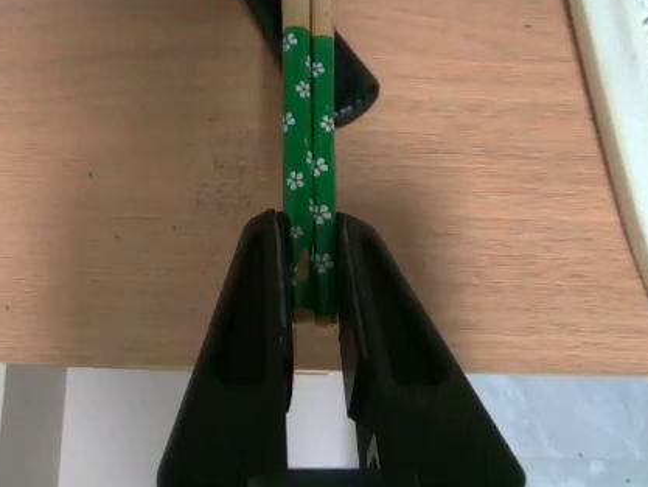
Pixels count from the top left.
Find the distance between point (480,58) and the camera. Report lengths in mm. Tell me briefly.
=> Point (480,58) is at a depth of 178 mm.
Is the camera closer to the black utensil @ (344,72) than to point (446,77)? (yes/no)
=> Yes
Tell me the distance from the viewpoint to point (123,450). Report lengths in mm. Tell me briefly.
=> Point (123,450) has a depth from the camera of 506 mm.
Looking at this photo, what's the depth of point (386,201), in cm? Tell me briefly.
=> Point (386,201) is at a depth of 16.8 cm.
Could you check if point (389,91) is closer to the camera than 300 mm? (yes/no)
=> Yes
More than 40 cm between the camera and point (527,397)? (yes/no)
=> Yes
